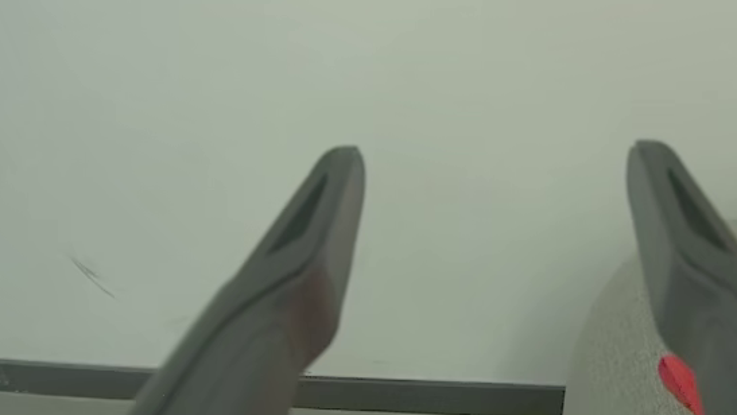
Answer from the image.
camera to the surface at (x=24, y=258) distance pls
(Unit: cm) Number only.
68

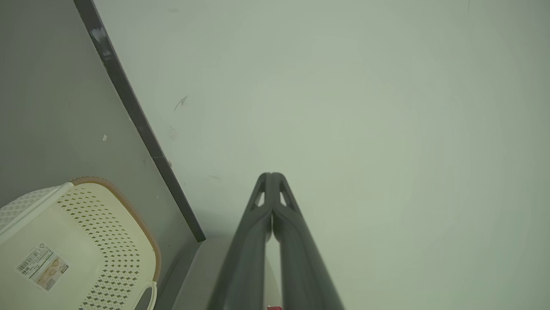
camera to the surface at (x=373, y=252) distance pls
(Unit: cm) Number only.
77

